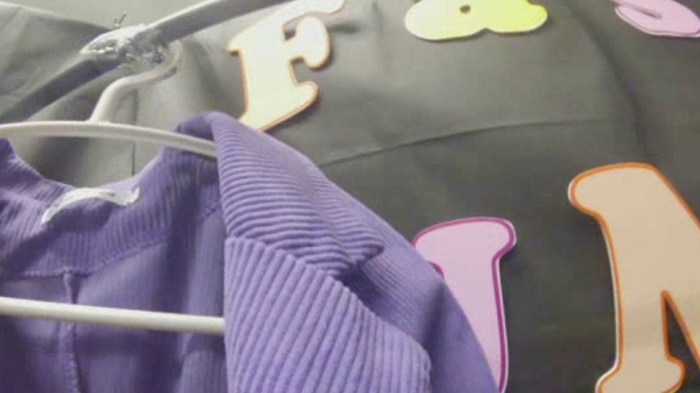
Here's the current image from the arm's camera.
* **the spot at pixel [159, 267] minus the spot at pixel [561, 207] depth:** -28.9 cm
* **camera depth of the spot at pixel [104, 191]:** 18.3 cm
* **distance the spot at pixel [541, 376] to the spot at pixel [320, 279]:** 40.1 cm
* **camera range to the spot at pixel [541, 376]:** 39.4 cm
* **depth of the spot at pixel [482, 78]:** 56.8 cm
